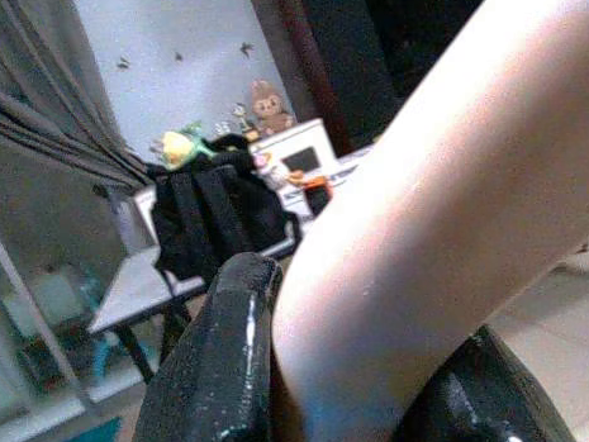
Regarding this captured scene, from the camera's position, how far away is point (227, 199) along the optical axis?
991 millimetres

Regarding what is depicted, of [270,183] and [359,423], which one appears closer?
[359,423]

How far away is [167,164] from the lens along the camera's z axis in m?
1.001

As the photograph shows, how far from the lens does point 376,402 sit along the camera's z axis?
6.6 cm

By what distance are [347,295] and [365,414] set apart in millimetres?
17

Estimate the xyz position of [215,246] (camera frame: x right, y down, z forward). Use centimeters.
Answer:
(-15.5, 5.1, 101.5)

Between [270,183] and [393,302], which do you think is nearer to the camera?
[393,302]

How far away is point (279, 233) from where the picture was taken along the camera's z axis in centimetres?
109.0

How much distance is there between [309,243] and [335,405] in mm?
21

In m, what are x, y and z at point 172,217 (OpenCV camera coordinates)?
(-0.254, -0.008, 1.069)

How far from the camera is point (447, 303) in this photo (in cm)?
6.0

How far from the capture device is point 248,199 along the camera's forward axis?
1041mm

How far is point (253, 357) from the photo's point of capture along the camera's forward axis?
60 mm

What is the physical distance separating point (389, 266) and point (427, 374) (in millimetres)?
17

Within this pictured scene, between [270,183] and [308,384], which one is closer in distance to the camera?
[308,384]

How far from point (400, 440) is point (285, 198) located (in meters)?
1.096

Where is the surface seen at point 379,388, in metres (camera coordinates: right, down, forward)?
(0.011, 0.021, 0.065)

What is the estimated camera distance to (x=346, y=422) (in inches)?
2.59

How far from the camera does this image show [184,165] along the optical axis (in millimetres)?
977

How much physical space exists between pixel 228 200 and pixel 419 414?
0.940 m
